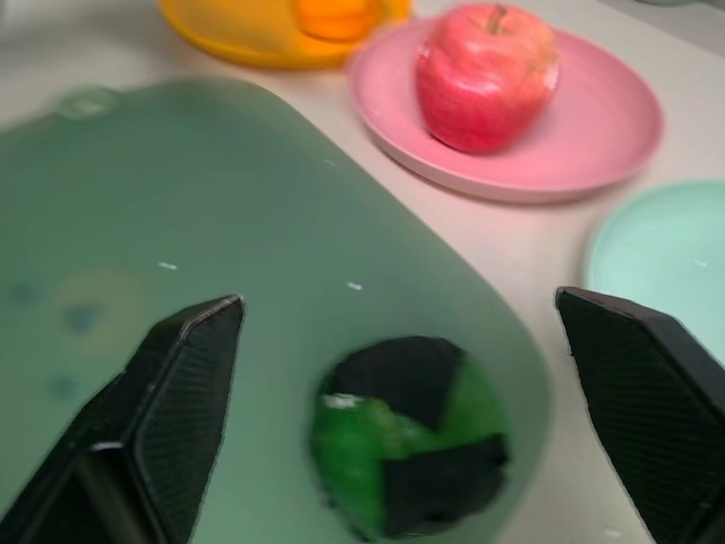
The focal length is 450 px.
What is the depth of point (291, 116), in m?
0.282
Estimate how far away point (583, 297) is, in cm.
8.9
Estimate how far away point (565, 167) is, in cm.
25.8
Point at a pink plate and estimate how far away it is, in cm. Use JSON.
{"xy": [600, 124], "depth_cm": 28.3}
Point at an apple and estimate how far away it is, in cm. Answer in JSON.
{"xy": [486, 73], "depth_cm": 22.6}
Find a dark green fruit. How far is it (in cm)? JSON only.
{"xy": [408, 435], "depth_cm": 12.4}
